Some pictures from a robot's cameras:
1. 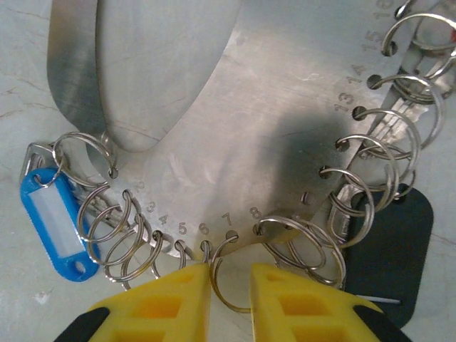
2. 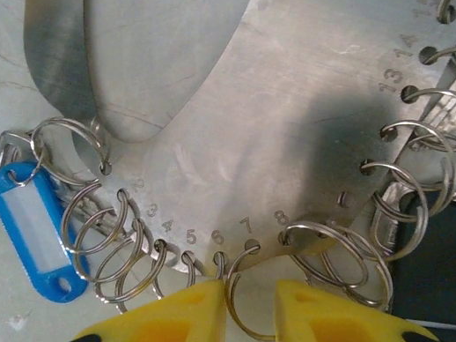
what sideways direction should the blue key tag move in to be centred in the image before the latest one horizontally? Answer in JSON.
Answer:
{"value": "right"}
